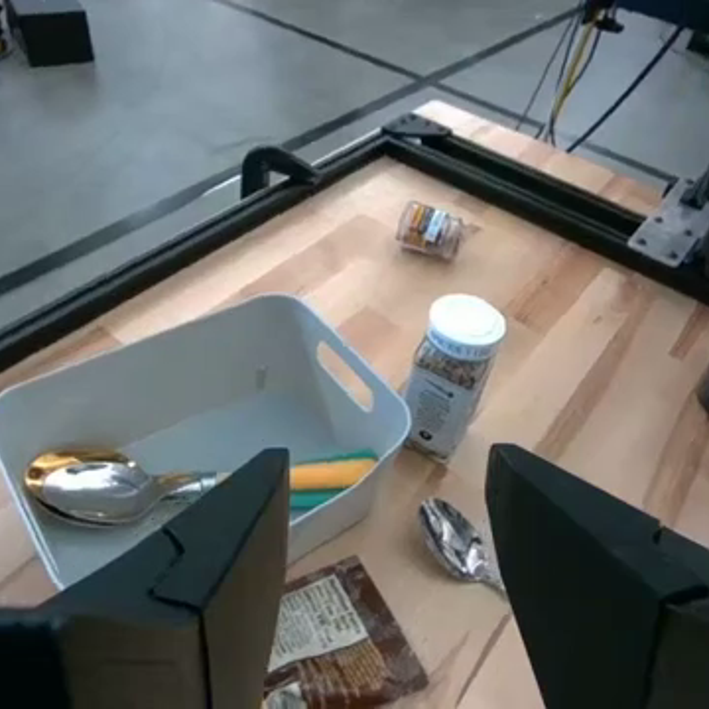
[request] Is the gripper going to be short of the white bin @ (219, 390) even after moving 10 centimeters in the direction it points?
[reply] yes
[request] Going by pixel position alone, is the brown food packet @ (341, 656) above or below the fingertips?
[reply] below
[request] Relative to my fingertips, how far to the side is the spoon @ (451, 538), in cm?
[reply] right: 5.8
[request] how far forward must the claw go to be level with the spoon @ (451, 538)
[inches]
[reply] 8.5
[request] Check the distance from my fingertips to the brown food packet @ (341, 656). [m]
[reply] 0.255
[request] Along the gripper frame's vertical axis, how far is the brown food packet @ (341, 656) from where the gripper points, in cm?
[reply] down: 19.9
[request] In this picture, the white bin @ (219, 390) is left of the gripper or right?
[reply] left
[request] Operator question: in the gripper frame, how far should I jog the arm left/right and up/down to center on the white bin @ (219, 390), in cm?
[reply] left: 8.7 / down: 11.1
